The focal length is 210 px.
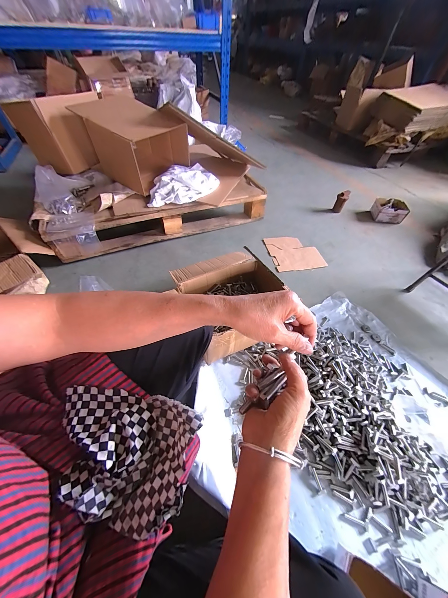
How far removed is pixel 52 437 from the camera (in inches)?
10.78

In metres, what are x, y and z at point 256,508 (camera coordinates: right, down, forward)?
(0.029, 0.182, 0.186)

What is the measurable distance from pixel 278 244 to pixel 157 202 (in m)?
0.652

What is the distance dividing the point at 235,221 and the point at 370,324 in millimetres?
871

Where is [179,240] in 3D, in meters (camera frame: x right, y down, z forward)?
(-0.237, -0.314, 1.150)

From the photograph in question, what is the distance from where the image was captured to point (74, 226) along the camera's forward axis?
905mm

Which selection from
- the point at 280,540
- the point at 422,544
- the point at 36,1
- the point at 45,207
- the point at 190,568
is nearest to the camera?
the point at 280,540

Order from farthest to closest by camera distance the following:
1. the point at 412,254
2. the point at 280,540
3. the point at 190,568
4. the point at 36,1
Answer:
the point at 36,1
the point at 412,254
the point at 190,568
the point at 280,540

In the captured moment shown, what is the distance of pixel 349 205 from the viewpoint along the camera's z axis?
1449 millimetres

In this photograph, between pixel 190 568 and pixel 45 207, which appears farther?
pixel 45 207

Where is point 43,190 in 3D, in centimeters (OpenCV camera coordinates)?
(-74.4, -44.8, 88.1)

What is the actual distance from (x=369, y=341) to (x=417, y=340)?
0.653ft

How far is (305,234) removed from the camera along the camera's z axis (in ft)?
4.080

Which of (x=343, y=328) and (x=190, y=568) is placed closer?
(x=190, y=568)

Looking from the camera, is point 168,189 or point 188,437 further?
point 168,189

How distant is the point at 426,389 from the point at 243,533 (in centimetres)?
82.9

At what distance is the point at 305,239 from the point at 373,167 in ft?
4.598

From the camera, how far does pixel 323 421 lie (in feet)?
1.932

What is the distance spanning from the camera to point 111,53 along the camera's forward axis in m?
1.730

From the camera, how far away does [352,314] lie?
874mm

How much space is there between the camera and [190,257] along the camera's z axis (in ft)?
3.638

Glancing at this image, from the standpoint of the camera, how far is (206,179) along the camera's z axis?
110.3 cm

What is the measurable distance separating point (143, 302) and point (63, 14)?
2.556 metres
